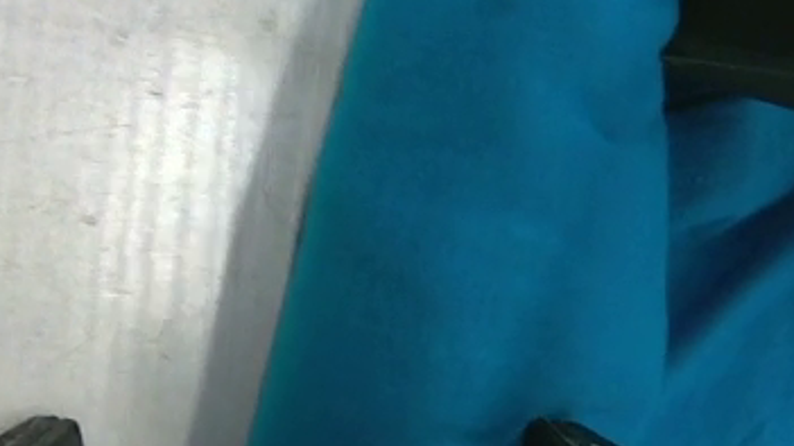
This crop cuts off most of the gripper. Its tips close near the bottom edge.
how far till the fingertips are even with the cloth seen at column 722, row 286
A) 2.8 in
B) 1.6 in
B) 1.6 in

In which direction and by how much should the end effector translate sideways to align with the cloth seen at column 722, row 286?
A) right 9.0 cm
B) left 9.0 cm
A) right 9.0 cm

